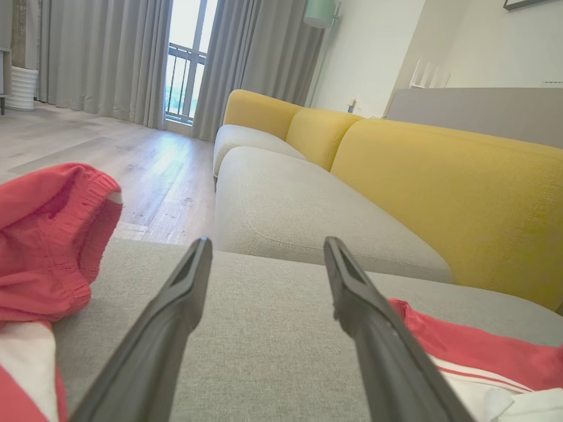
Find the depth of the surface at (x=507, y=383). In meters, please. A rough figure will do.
0.24 m or so.
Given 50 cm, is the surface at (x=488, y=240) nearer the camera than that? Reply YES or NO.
NO.
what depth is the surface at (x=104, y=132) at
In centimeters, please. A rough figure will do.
Looks like 246 cm.
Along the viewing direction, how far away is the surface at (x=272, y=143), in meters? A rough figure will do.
It's 1.97 m away.
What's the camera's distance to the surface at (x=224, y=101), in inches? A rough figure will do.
Looks like 132 in.
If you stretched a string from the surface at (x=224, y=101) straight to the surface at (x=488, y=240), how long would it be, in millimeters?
3195 mm
